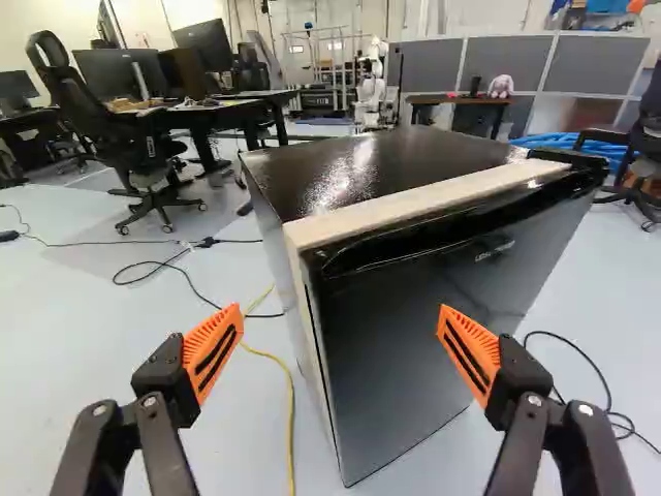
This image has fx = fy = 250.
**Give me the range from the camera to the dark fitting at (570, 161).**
35.8 centimeters

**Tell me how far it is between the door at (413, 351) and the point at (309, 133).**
524.4 centimeters

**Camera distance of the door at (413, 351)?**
36.6 centimeters

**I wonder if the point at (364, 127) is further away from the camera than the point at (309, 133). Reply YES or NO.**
NO

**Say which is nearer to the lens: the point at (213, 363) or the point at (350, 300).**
The point at (213, 363)

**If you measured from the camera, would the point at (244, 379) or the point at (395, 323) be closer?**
The point at (395, 323)

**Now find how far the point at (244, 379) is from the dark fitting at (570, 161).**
107.5 centimeters

